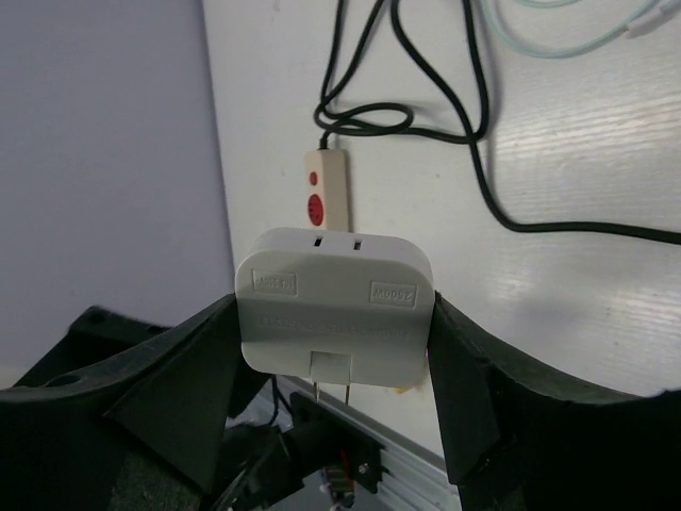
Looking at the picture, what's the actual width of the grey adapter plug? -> Roughly 0.063m.
